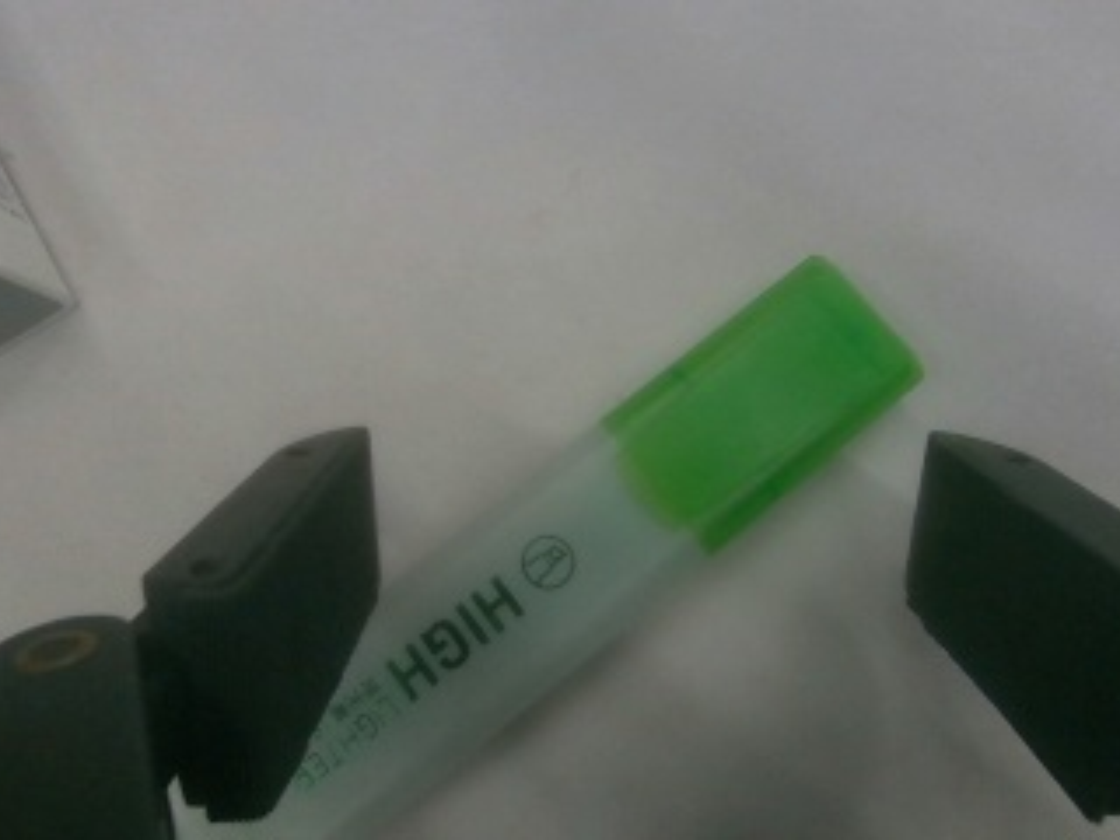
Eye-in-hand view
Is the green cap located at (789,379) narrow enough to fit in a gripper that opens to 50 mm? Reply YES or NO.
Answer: YES.
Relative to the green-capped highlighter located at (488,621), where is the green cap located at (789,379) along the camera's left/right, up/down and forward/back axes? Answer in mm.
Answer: right 40 / up 32 / forward 3
